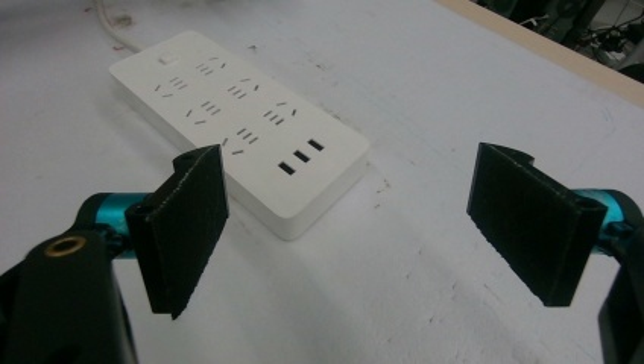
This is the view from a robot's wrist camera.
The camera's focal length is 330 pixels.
checking depth order, the point at (480,26) or the point at (339,155) nearer the camera?
the point at (339,155)

Which has the larger distance to the camera, the point at (119,166) or the point at (381,282)?
the point at (119,166)

What's the length of the vector from the point at (381,282) to the point at (371,314)? I need it in centimeters. Round it. Spell it out.
two centimetres

